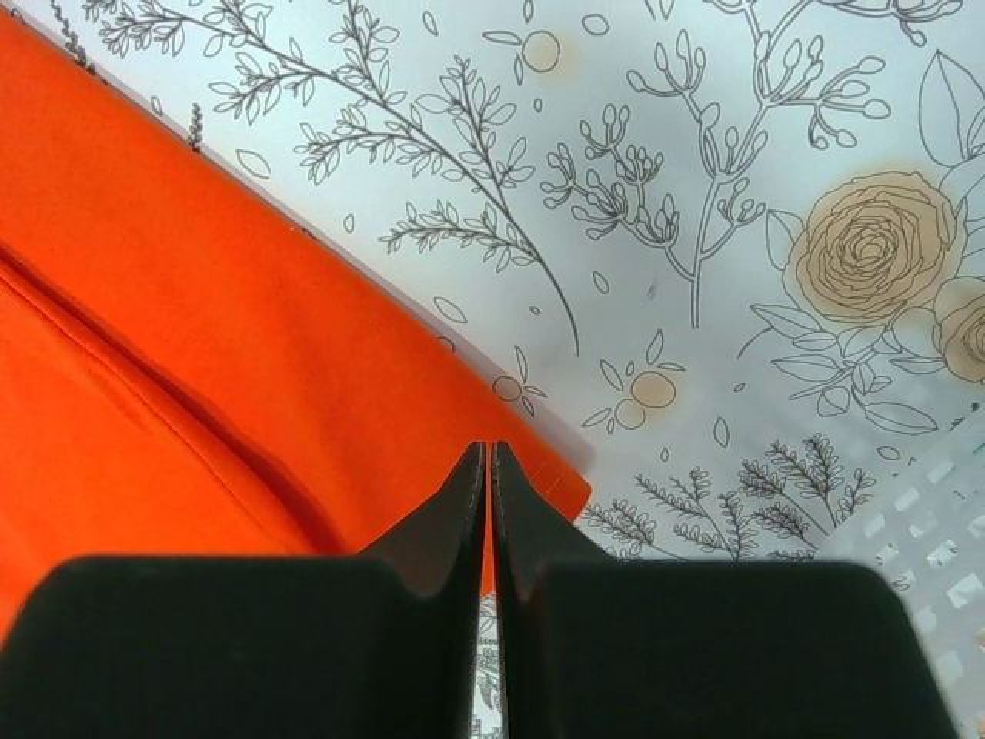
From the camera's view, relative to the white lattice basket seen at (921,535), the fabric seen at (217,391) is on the left.
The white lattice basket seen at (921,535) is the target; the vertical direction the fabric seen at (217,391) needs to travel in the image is down.
